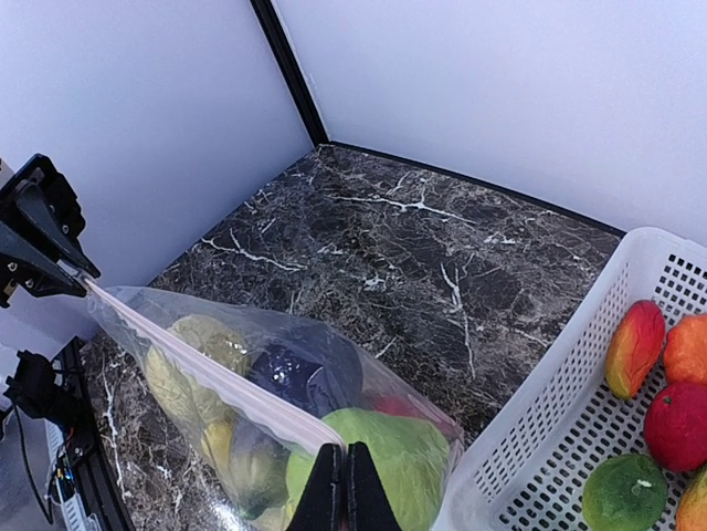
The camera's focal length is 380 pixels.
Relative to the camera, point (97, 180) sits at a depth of 23 inches.
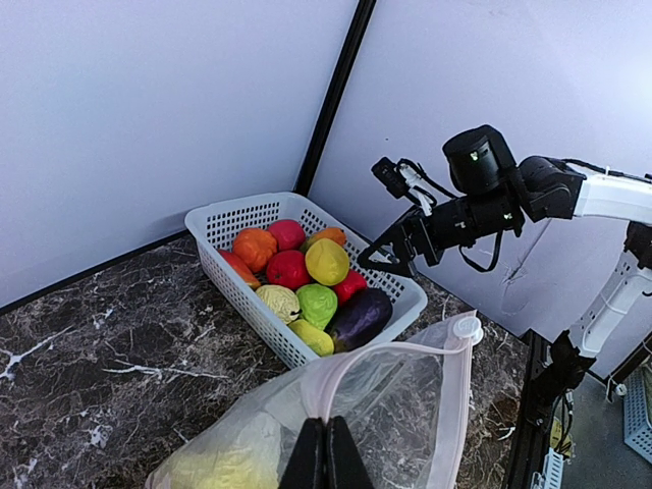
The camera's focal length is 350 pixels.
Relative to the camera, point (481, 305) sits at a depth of 32 inches.
